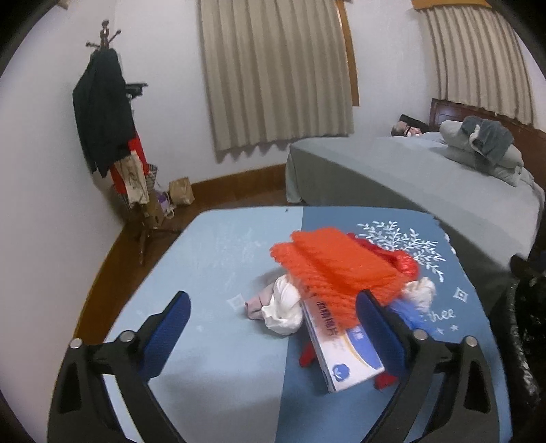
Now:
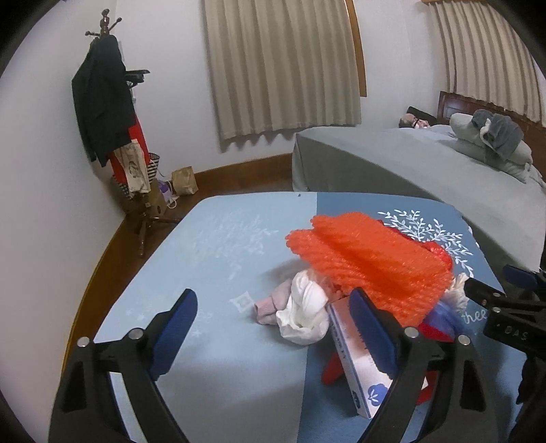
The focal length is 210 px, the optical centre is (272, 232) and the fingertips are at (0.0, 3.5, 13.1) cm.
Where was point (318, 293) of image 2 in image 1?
[293, 292]
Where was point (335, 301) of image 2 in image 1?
[307, 298]
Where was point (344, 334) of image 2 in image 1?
[313, 324]
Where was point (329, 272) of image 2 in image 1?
[301, 276]
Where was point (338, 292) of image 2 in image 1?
[309, 292]
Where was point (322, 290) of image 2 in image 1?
[296, 290]
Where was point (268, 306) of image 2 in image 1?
[256, 303]
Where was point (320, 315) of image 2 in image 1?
[295, 308]
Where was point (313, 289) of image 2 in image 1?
[289, 289]
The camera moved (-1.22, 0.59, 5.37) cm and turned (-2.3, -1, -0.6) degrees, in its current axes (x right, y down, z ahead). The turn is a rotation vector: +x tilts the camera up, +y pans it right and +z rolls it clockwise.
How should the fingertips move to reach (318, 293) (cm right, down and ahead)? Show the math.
Same point in image 1: (293, 292)
Lens distortion: too large to triangulate
Depth: about 15.8 cm
Right of the camera: about 3.6 cm
Down from the camera: about 4.9 cm
From the fingertips = (right, down, depth) - fingertips = (3.6, 4.9, 15.8) - (0.0, 3.5, 13.1) = (3.6, 1.4, 2.7) cm
Would the fingertips close on that exact spot? no
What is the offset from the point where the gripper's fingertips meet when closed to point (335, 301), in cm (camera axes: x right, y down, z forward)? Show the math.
Same point in image 1: (307, 298)
Lens distortion: too large to triangulate
Depth: about 15.7 cm
Right of the camera: about 5.1 cm
Down from the camera: about 5.6 cm
From the fingertips = (right, down, depth) - fingertips = (5.1, 5.6, 15.7) - (0.0, 3.5, 13.1) = (5.1, 2.1, 2.6) cm
Would the fingertips close on that exact spot? no
